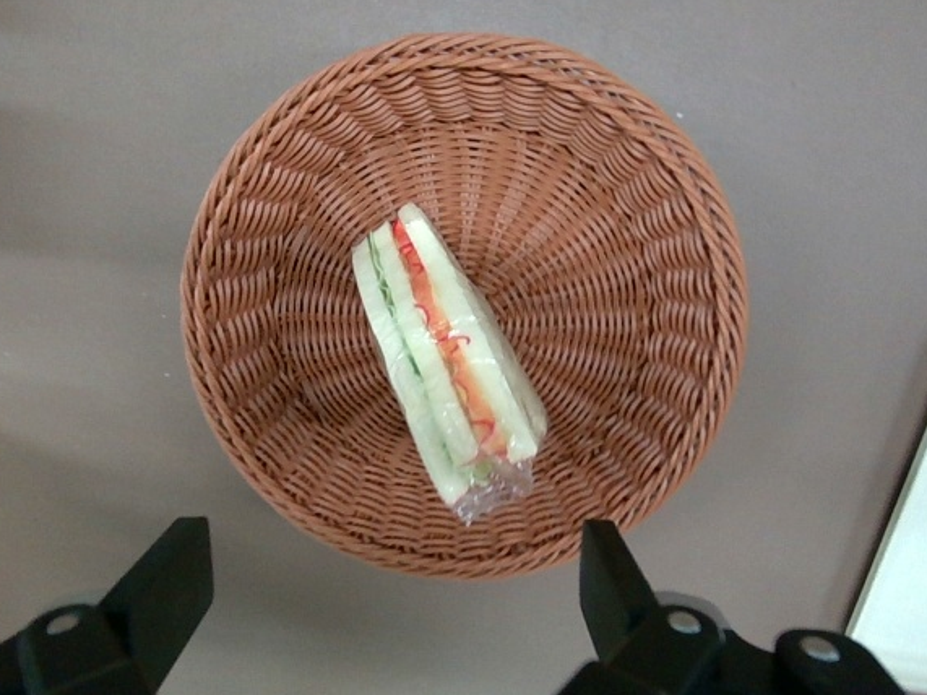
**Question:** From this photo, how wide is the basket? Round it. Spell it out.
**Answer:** twenty-nine centimetres

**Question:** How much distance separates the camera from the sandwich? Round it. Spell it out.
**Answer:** twenty-nine centimetres

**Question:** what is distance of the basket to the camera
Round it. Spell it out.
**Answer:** thirty-five centimetres

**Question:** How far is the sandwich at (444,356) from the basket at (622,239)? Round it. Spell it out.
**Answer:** thirteen centimetres

